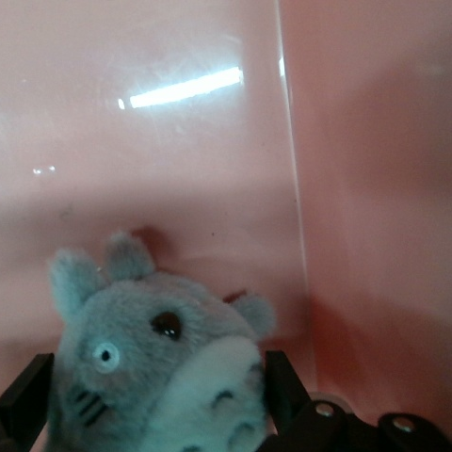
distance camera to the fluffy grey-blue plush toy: 5 inches
